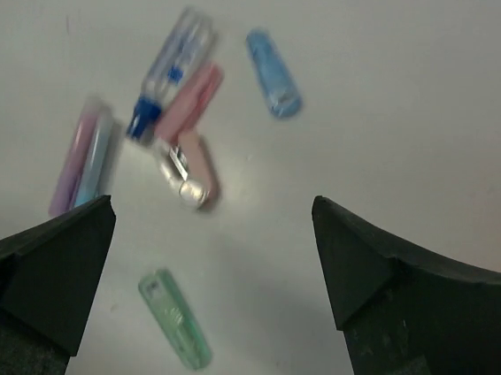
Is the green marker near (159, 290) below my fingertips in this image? yes
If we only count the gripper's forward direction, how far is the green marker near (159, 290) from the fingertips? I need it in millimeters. 23mm
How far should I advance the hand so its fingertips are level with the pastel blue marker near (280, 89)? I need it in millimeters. 158mm
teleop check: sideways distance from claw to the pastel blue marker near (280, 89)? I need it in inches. 2.0in right
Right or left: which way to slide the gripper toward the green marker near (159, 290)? left
